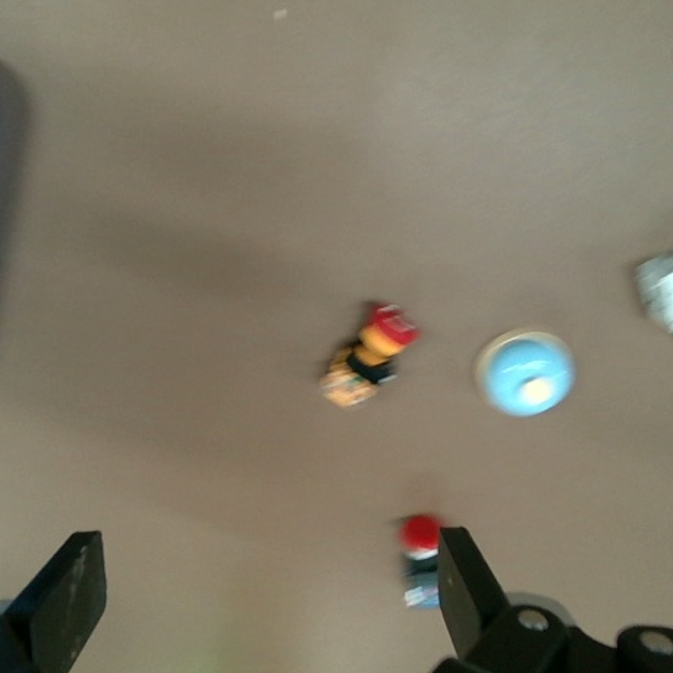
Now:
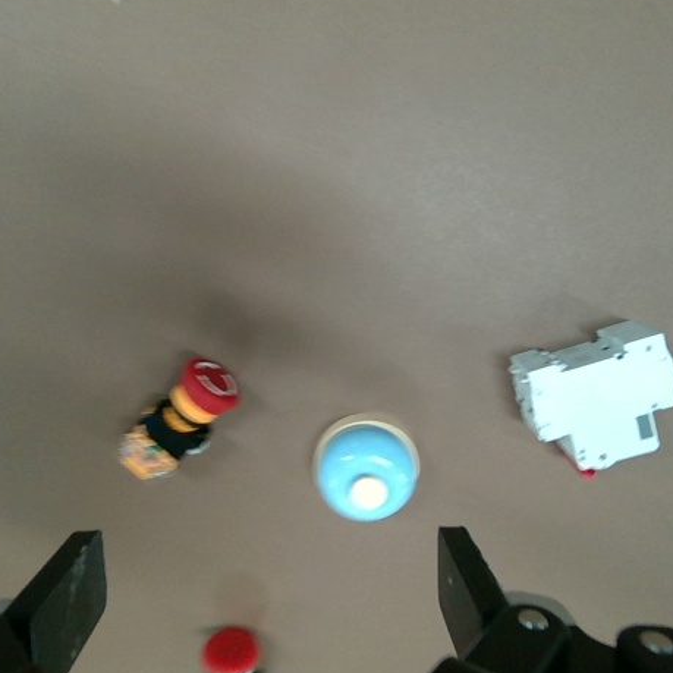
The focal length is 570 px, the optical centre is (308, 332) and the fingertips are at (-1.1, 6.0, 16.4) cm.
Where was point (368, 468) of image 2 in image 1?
[530, 373]
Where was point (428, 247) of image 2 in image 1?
[561, 185]
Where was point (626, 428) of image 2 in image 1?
out of view
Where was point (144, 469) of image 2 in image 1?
[344, 399]
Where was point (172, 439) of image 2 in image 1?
[367, 371]
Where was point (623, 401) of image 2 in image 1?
out of view
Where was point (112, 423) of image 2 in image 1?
[310, 366]
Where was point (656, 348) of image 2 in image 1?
out of view
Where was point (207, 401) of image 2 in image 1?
[393, 337]
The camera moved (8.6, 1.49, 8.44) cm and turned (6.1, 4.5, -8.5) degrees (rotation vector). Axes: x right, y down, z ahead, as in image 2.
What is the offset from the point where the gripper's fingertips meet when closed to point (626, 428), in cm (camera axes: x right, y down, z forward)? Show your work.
In image 1: out of view, so can't triangulate
Estimated depth ≈ 31.1 cm
Right of the camera ≈ 17.6 cm
Down from the camera ≈ 5.3 cm
From the fingertips = (right, down, depth) − fingertips = (17.6, 5.3, 31.1) − (-1.1, 6.0, 16.4) = (18.7, -0.7, 14.7) cm
Between the fingers? no
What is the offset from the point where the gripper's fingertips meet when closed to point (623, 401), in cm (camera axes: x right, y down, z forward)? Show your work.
In image 1: out of view, so can't triangulate
Estimated depth ≈ 30.7 cm
Right of the camera ≈ 17.2 cm
Down from the camera ≈ 3.7 cm
From the fingertips = (right, down, depth) − fingertips = (17.2, 3.7, 30.7) − (-1.1, 6.0, 16.4) = (18.3, -2.3, 14.3) cm
Between the fingers? no
